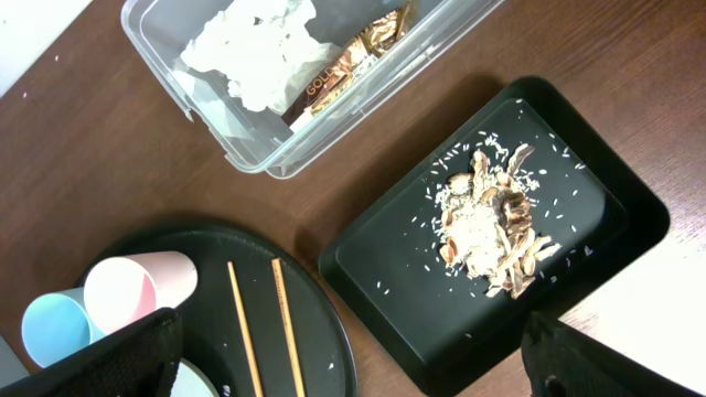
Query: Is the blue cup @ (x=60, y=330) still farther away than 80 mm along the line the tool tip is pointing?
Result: yes
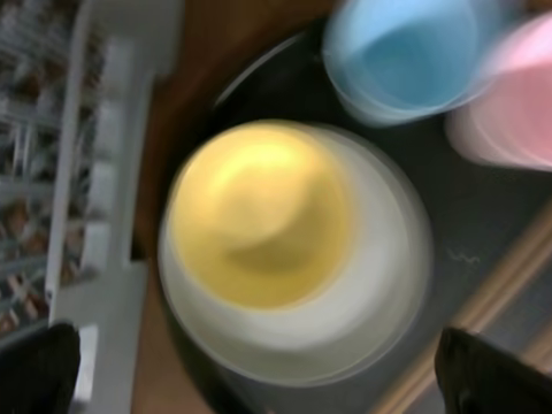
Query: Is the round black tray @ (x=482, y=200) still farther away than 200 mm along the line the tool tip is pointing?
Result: no
